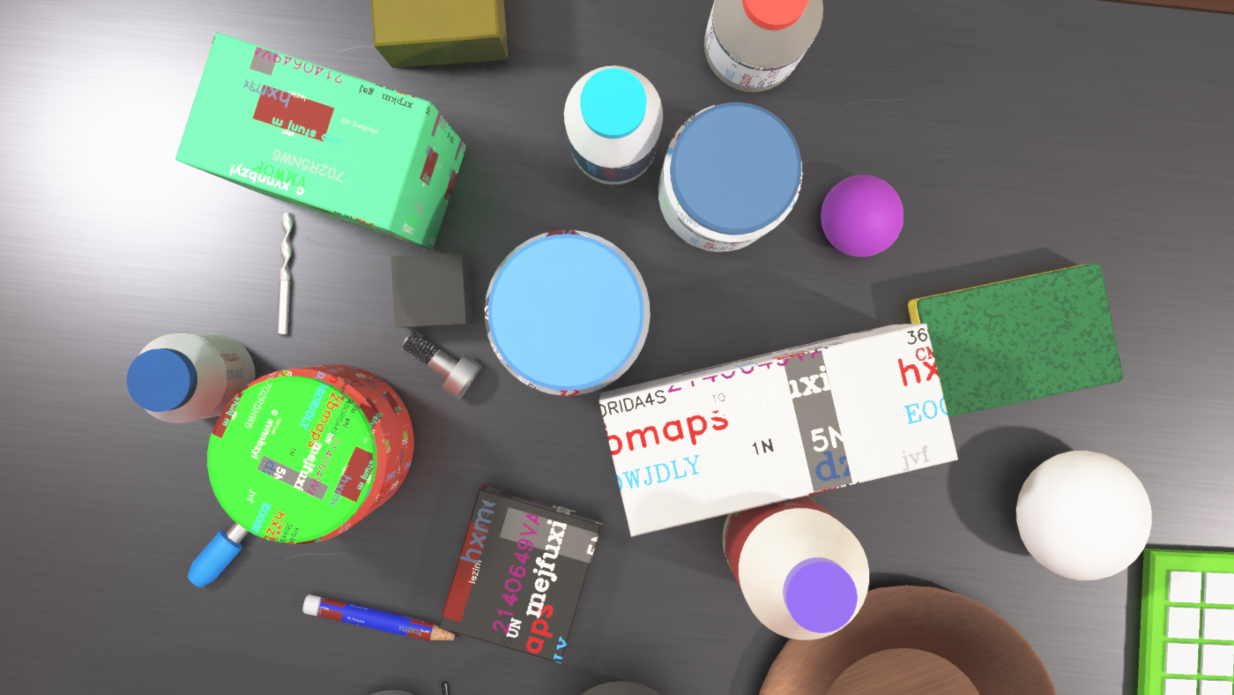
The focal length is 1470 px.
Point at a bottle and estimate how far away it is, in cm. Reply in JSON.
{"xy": [797, 567], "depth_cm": 62.4}
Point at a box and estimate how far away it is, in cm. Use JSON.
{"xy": [777, 426], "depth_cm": 69.6}
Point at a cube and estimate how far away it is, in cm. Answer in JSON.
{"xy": [431, 289], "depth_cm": 75.6}
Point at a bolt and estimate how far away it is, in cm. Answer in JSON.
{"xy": [443, 364], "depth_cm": 77.6}
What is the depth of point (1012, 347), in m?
0.763
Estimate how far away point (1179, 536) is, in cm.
79.4
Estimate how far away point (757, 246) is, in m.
0.792
